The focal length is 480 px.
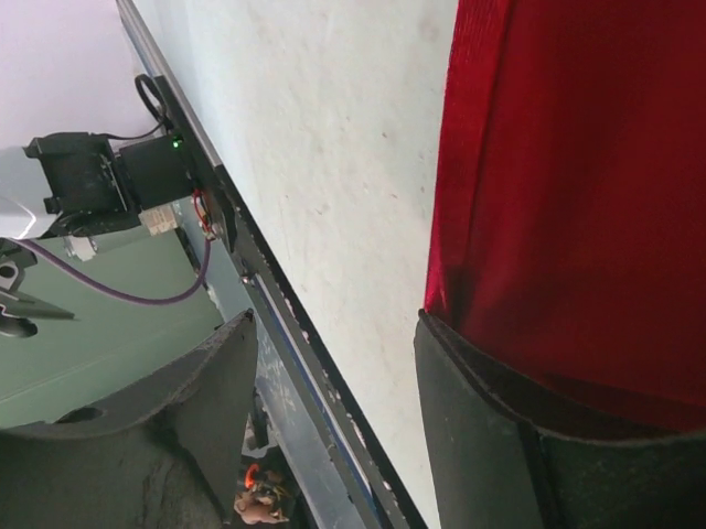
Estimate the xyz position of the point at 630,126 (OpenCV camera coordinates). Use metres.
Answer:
(0.045, -0.023, 0.078)

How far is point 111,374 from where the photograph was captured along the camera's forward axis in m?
1.763

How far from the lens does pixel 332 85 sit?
0.539 ft

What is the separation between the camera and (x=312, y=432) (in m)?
0.457

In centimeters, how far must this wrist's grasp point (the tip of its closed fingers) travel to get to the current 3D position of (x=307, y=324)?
18.6

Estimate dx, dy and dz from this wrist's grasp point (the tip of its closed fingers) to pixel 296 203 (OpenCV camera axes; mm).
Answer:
(-25, -49, 102)

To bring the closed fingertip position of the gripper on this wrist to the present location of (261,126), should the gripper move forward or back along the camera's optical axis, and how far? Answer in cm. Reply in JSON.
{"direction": "forward", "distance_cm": 10.5}

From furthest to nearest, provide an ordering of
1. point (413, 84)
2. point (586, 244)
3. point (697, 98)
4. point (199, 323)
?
1. point (199, 323)
2. point (413, 84)
3. point (586, 244)
4. point (697, 98)

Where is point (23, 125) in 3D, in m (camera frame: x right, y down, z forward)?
(-0.475, -0.201, 0.666)

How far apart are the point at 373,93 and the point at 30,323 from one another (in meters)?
0.812

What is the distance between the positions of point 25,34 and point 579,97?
2.361ft

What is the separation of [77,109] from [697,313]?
0.807m

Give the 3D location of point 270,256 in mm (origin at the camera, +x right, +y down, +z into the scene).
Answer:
(-62, -6, 359)

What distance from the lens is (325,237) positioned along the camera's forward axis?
0.750ft

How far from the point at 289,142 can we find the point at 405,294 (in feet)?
0.322

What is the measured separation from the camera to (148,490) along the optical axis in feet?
0.207

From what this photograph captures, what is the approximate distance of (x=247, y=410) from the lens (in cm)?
13.0

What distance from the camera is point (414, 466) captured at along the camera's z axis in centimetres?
24.0

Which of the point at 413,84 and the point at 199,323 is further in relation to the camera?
the point at 199,323

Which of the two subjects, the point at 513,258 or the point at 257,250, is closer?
the point at 513,258

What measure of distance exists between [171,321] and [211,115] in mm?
1570

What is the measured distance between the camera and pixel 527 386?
89 millimetres

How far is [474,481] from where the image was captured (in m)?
0.085

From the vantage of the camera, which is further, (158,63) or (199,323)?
(199,323)

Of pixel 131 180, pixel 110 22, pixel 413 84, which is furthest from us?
pixel 110 22

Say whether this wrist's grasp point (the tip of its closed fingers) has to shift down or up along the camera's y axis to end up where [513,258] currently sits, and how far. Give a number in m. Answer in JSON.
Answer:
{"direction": "up", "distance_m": 0.018}

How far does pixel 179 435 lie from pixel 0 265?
0.989 meters
